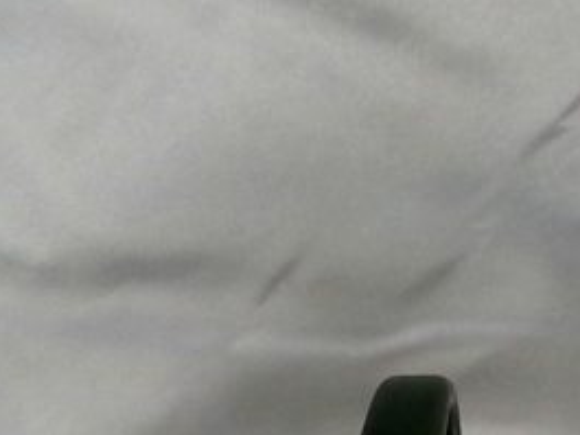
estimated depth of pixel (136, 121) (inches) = 10.8
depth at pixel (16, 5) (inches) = 10.9
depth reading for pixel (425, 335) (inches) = 10.2
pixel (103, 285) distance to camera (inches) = 11.5
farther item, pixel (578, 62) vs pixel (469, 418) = pixel (469, 418)
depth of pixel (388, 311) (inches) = 10.3
